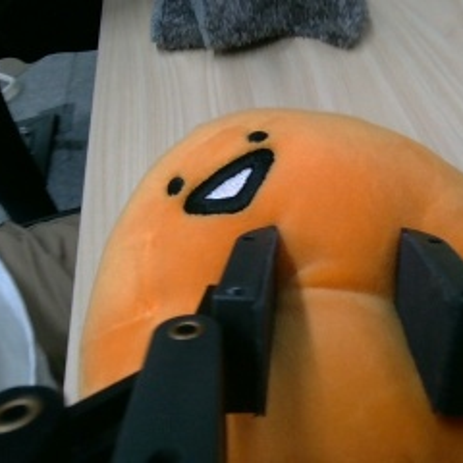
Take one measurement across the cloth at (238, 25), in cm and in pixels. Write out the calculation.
Actual size: about 14.8 cm
Opposite edges: (151, 25), (367, 25)
Apparent size = 367 - 151 = 216 px
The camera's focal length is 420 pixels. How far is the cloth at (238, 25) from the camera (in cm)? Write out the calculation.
Distance from the camera = focal length * actual size / apparent size = 420 * 14.8 / 216 = 28.8 cm
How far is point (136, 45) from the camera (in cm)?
31.1
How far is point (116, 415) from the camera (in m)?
0.063
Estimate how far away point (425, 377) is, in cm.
8.1
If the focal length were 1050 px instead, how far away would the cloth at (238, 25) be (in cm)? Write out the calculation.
Distance from the camera = focal length * actual size / apparent size = 1050 * 14.8 / 216 = 71.9 cm
